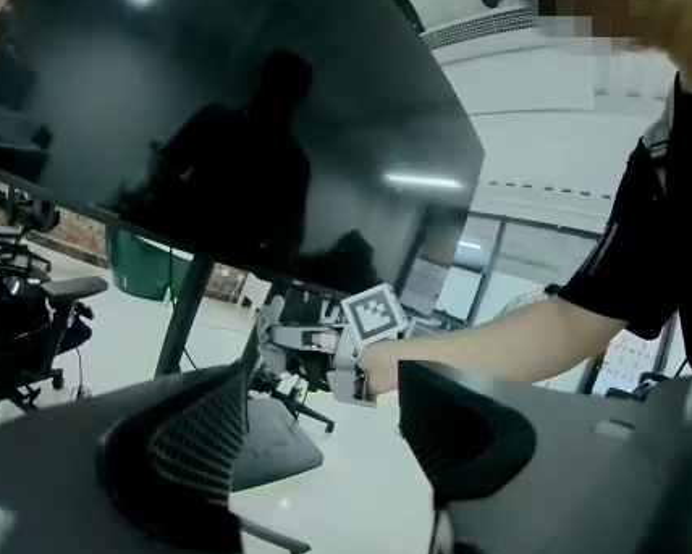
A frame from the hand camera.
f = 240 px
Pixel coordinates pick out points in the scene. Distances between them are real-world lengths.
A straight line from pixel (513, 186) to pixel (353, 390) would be 378.7 cm long.
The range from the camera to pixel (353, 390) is 31.6 cm.
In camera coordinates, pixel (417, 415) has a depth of 8.3 cm.
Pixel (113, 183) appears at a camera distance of 21.1 cm.
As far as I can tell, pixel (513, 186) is 294.4 cm from the camera.
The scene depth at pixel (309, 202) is 41.3 cm.
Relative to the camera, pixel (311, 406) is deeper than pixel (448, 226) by 100.1 cm.
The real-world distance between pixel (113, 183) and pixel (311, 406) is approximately 193.3 cm.
